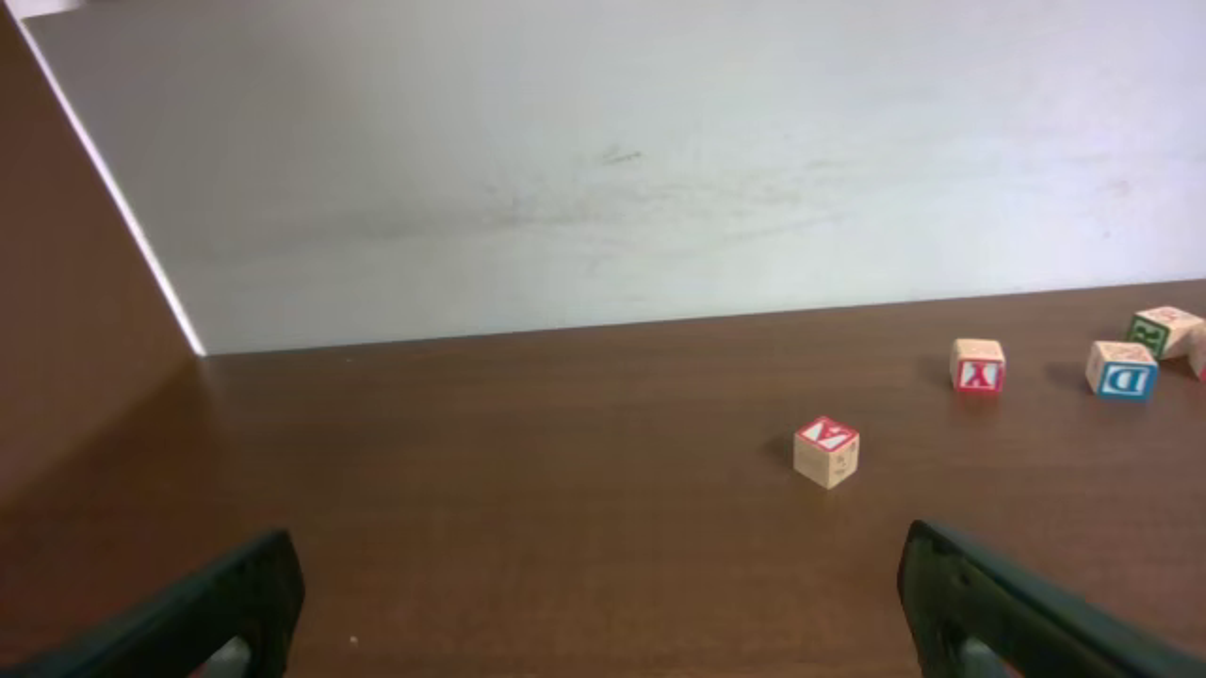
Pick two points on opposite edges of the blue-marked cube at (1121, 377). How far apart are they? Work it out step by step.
Real size ≈ 4.0 cm
Opposite edges: (1120, 397), (1124, 342)
Size in the image = √((1124 − 1120)² + (397 − 342)²) = 55 px
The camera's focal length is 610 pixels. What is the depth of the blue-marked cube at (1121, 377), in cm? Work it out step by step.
Distance from the camera = focal length × real size / size in the image = 610 × 4.0 / 55 = 44.4 cm
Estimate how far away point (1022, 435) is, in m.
0.418
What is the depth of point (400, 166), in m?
0.597
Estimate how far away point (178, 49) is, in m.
0.562
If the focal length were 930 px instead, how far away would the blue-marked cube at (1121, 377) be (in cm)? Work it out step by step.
Distance from the camera = focal length × real size / size in the image = 930 × 4.0 / 55 = 67.6 cm
